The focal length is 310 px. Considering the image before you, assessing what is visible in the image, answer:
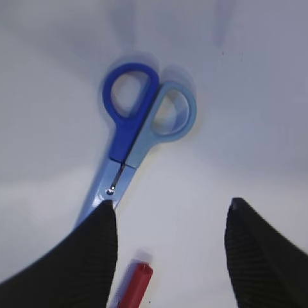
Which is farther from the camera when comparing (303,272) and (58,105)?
(58,105)

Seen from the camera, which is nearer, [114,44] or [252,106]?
[114,44]

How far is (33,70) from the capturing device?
0.553ft

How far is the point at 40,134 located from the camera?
0.180 meters

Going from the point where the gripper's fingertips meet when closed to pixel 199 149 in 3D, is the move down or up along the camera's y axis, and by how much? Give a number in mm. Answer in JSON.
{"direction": "up", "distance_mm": 24}

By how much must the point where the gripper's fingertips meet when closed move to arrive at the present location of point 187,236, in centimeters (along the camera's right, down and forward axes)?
(1.6, 3.4, 9.0)

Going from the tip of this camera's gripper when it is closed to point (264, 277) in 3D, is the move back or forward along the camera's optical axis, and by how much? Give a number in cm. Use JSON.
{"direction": "back", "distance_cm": 4.3}

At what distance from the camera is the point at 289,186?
209 mm

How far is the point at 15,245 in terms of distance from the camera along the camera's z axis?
0.654ft

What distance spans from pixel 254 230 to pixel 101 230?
0.045 metres

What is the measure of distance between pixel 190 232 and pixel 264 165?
0.217ft

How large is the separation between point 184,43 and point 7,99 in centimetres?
10.0

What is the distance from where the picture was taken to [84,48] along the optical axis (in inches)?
6.60

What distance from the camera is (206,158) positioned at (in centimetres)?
19.6

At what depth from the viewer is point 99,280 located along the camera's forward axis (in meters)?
0.096

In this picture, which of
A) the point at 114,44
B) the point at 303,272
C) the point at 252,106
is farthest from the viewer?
the point at 252,106

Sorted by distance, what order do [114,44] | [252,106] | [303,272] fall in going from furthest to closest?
[252,106], [114,44], [303,272]

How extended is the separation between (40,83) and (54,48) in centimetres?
2.0

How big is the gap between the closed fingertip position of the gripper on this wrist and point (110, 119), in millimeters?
78

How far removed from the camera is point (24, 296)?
0.216 ft

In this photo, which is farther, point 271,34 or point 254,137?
point 254,137

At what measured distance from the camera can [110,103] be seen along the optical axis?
0.174m

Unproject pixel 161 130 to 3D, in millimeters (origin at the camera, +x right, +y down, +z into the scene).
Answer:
(4, -14, 186)

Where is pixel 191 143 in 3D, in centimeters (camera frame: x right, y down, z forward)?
(2.3, -0.6, 19.2)

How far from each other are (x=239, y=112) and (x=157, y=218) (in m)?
0.085

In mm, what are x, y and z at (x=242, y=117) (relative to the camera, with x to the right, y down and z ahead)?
(54, -22, 190)

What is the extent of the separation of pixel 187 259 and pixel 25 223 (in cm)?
10.6
